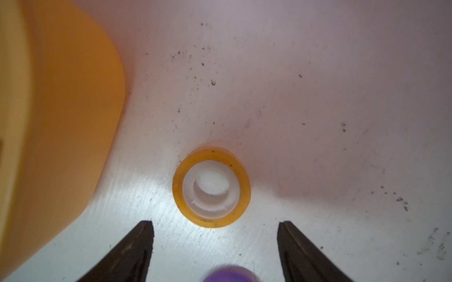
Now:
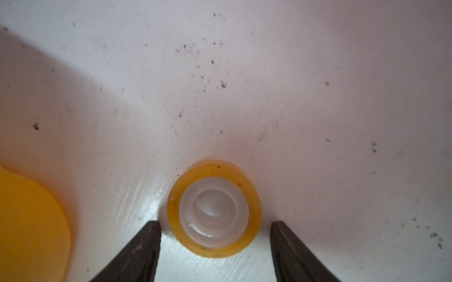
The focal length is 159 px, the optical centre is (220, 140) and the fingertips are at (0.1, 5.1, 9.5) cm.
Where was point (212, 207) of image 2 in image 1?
[209, 185]
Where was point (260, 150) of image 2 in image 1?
[247, 136]
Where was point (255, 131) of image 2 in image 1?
[242, 120]
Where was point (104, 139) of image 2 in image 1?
[117, 135]
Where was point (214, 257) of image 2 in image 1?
[214, 227]
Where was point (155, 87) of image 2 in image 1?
[156, 88]
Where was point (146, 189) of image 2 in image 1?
[154, 174]
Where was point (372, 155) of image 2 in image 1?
[342, 134]
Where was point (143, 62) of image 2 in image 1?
[145, 68]
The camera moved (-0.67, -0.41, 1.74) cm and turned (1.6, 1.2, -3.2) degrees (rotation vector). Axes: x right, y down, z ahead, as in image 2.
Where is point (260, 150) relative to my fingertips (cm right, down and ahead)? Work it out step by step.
Same point in image 1: (247, 136)
Lens distortion: small
Corrected for the turn = (247, 136) rotated by (-1.6, -1.2, 3.2) degrees = (244, 142)
Shift in x = 244 − 260 = -16 px
Pixels from centre = 244 − 220 = 24 px
Depth = (focal length × move right − pixels from centre × move ahead) / shift = (159 × (-0.67) − 24 × 1.74) / (-16) = (-106.53 − 41.76) / (-16) = -148.29 / (-16) = 9.3 cm
Right of the camera = (x − centre x) × depth / focal length = (260 − 220) × 9.3 / 159 = 2.3 cm
Down from the camera = (y − centre y) × depth / focal length = (150 − 140) × 9.3 / 159 = 0.6 cm
From the fingertips = (right, down, depth) − fingertips = (2.3, 0.6, 9.3) − (0.1, 5.1, 9.5) = (2.2, -4.5, -0.2) cm
Would closing now pinch that exact spot? no
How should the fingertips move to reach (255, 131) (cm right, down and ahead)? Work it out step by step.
Same point in image 1: (242, 120)
Lens distortion: small
Corrected for the turn = (242, 120) rotated by (-1.6, -1.2, 3.2) degrees = (240, 126)
Shift in x = 240 − 255 = -15 px
Pixels from centre = 240 − 220 = 20 px
Depth = (focal length × move right − pixels from centre × move ahead) / shift = (159 × (-0.67) − 20 × 1.74) / (-15) = (-106.53 − 34.8) / (-15) = -141.33 / (-15) = 9.4 cm
Right of the camera = (x − centre x) × depth / focal length = (255 − 220) × 9.4 / 159 = 2.1 cm
Down from the camera = (y − centre y) × depth / focal length = (131 − 140) × 9.4 / 159 = -0.5 cm
From the fingertips = (right, down, depth) − fingertips = (2.1, -0.5, 9.4) − (0.1, 5.1, 9.5) = (2.0, -5.6, -0.1) cm
Would closing now pinch that exact spot? no
